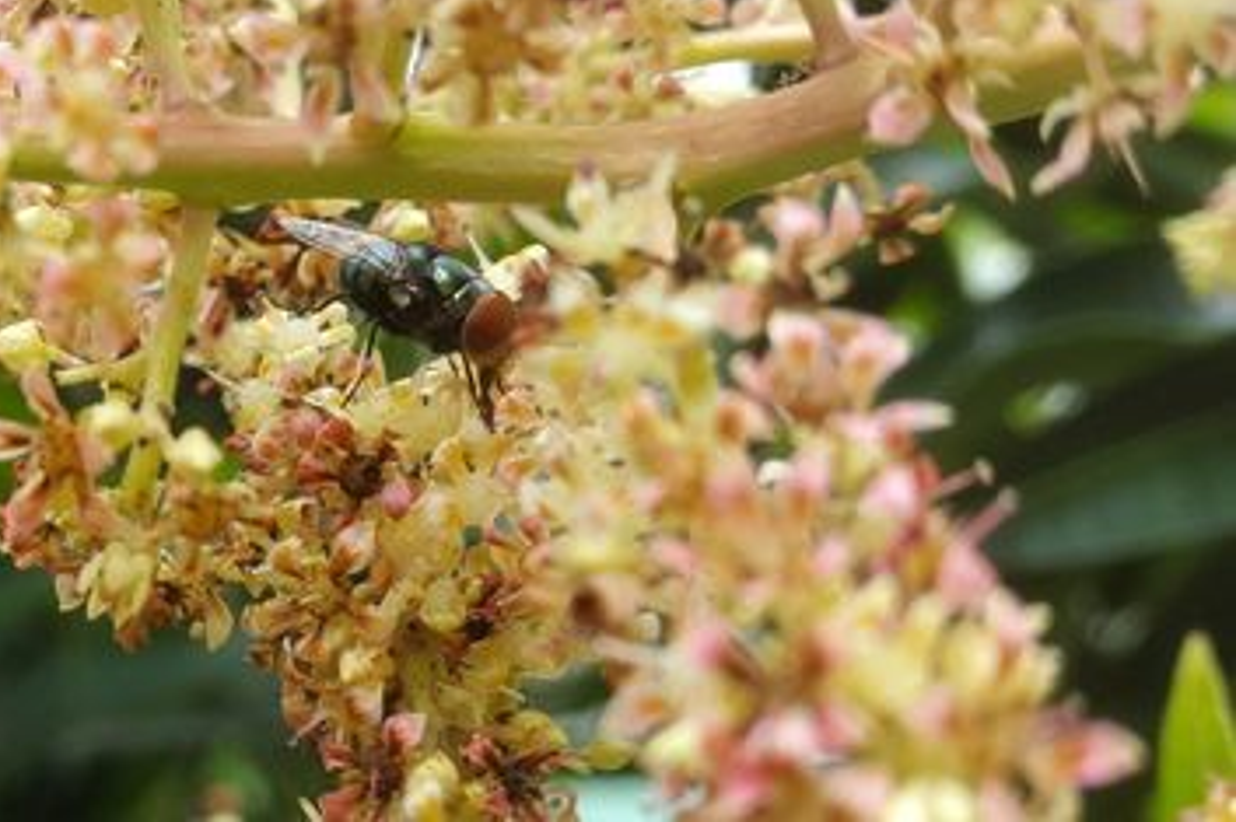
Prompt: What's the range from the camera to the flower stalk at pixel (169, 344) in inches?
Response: 6 in

